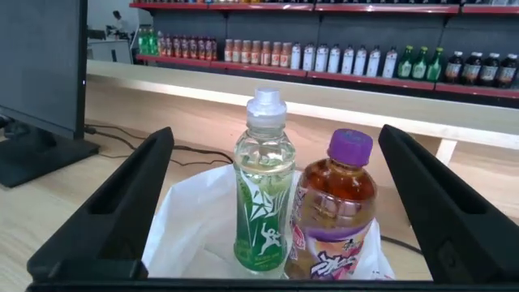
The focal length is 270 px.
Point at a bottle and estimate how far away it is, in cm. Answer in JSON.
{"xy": [263, 149], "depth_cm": 22.5}
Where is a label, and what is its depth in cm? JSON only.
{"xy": [388, 70], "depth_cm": 165.7}
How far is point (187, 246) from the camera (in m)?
0.311
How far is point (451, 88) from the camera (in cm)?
151.4
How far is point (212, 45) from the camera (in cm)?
197.2
